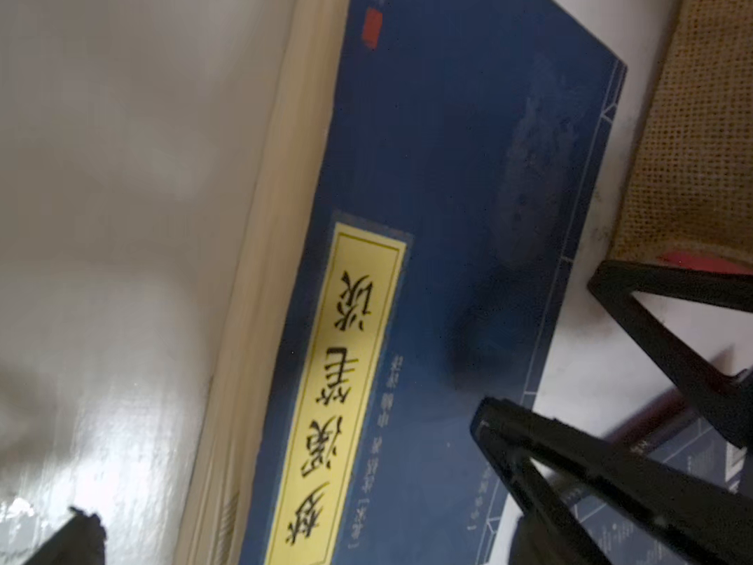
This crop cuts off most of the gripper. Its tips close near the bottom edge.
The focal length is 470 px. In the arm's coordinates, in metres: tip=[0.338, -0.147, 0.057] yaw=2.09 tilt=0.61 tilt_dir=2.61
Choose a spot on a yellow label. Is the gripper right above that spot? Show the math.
Yellow label: pixel (358, 287)
Spot straight below the gripper: (236, 451)
Error right in the image ≈ 0.037 m
Error up in the image ≈ 0.039 m
Image right, in the arm's axes = (cos(yaw), sin(yaw)) = (cos(2.09), sin(2.09)) = (-0.496, 0.868)
Image up, in the arm's axes = (-sin(yaw), cos(yaw)) = (-0.868, -0.496)
Move = error right × image right + error up × image up = 0.037 × (-0.496, 0.868) + 0.039 × (-0.868, -0.496) = (-0.052, 0.013) m
Goal = tip + move = (0.338, -0.147) + (-0.052, 0.013) = (0.286, -0.134) m
Length of the move = √((-0.052)² + 0.013²) = 0.054 m
Lined up (within 0.02 m)? 0.054 ≥ 0.02, so no
